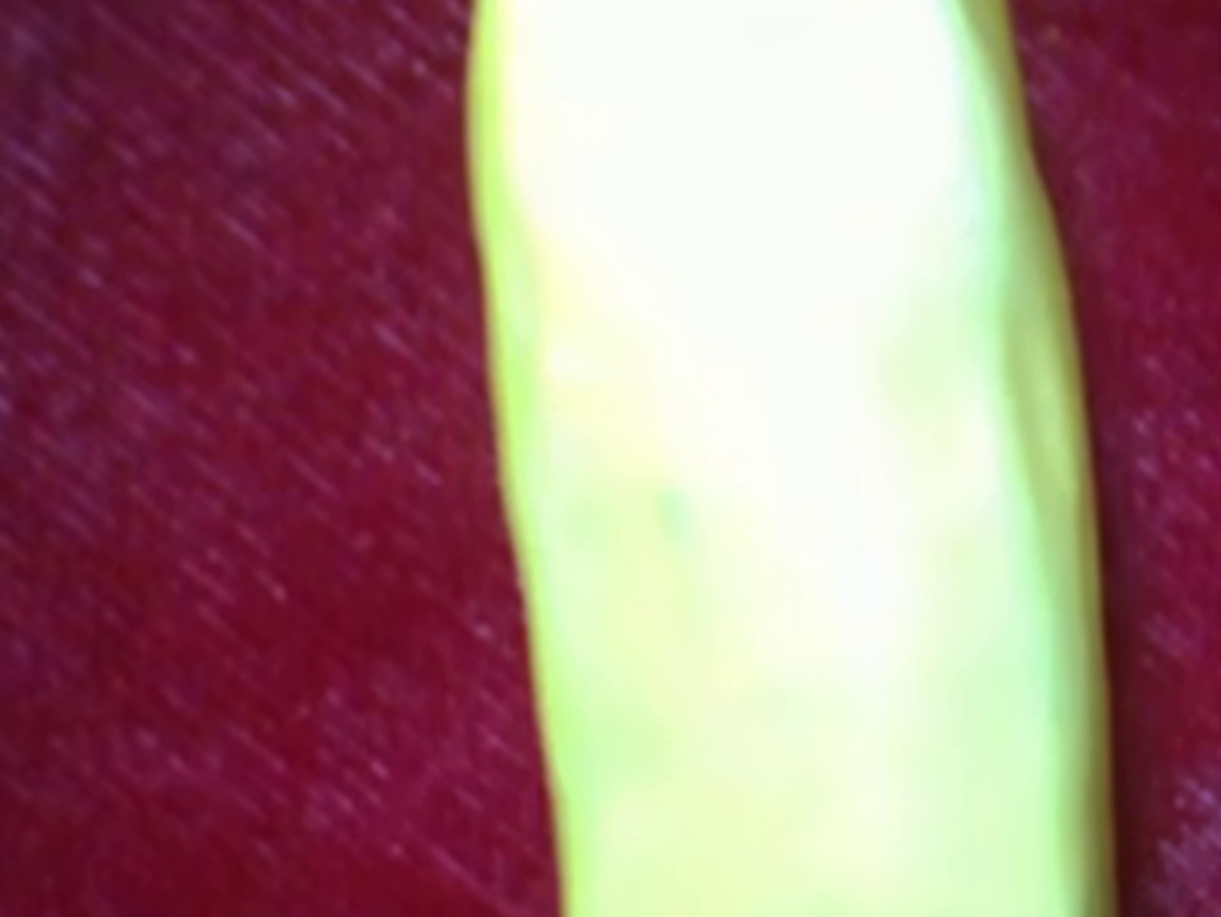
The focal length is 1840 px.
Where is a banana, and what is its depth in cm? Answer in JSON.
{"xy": [811, 667], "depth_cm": 9.8}
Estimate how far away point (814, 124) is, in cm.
9.6
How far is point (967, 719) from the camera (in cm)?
9.8
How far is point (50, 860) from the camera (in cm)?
13.8
